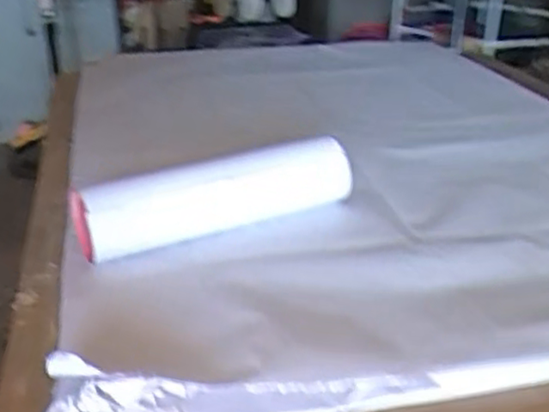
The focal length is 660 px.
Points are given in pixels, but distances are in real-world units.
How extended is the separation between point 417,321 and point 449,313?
34 mm

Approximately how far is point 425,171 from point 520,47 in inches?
59.62

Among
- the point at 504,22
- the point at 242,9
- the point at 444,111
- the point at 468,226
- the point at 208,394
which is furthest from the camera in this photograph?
the point at 242,9

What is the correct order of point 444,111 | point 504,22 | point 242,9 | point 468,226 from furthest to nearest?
point 242,9, point 504,22, point 444,111, point 468,226

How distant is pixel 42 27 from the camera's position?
2537mm

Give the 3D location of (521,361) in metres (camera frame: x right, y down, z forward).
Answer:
(0.194, 0.122, 0.522)

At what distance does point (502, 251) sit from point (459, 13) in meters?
1.64

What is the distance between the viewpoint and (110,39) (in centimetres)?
270.9

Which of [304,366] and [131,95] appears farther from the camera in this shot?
[131,95]

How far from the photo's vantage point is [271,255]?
673mm

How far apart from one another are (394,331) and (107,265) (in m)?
0.30

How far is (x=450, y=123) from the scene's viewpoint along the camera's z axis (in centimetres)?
103.6

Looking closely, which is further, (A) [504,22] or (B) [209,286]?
(A) [504,22]

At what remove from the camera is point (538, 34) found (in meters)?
2.15

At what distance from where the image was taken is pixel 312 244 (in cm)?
68.7

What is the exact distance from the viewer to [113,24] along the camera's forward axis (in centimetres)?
271.7

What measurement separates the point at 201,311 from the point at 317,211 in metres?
0.22

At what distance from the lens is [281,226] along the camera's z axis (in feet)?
2.33

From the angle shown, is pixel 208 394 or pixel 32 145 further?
pixel 32 145

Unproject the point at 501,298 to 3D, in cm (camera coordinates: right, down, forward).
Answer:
(20.6, 8.4, 60.4)

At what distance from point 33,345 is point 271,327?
0.685 ft

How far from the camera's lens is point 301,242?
0.69m

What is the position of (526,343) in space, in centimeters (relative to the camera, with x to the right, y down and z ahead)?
(20.2, 11.0, 53.3)
